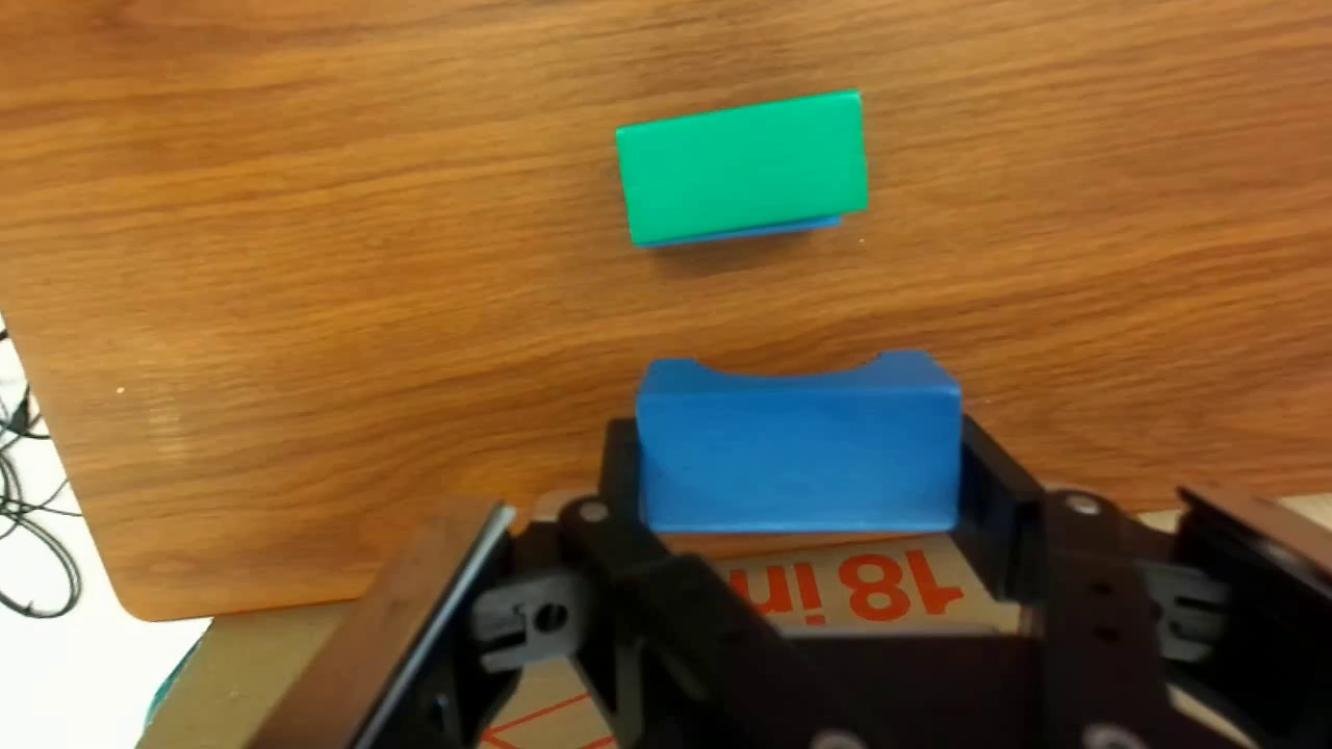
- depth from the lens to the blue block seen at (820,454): 14.9 cm
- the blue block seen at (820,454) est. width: 3.1 cm
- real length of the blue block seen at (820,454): 6.2 cm
